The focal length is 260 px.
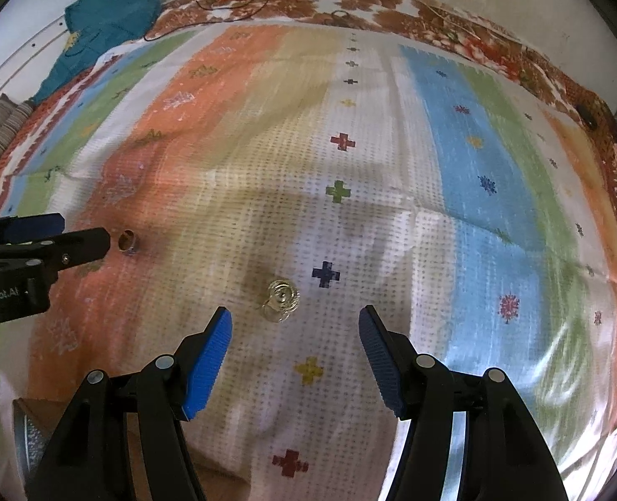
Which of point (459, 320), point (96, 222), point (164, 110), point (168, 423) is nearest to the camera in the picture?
point (168, 423)

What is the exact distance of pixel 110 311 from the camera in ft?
0.450

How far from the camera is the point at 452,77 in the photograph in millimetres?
283

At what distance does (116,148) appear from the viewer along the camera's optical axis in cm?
19.8

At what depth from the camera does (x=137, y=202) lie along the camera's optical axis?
0.173 meters

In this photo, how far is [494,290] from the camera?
146 millimetres

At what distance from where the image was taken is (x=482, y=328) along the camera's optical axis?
136 millimetres

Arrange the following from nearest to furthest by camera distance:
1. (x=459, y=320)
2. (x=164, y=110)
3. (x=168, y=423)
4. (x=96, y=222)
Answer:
(x=168, y=423) → (x=459, y=320) → (x=96, y=222) → (x=164, y=110)

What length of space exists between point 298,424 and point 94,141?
34.7 cm

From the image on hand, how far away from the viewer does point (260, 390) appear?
4.88 inches

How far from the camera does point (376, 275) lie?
15.0cm

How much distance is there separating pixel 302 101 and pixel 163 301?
0.694ft

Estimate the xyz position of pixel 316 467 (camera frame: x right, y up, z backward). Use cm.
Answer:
(0.6, -11.9, -10.3)

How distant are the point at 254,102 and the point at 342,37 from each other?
25.6cm

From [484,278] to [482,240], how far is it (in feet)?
0.096

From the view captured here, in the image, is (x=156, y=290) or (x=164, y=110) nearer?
(x=156, y=290)

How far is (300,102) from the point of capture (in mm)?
217

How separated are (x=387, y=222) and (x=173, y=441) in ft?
0.520

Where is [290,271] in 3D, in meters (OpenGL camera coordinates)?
(-0.010, -0.013, -0.152)

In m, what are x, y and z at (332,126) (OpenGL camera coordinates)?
(0.022, 0.106, -0.201)

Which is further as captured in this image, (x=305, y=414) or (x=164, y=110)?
(x=164, y=110)

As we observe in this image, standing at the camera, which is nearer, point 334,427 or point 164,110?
point 334,427

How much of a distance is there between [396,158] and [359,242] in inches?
3.33
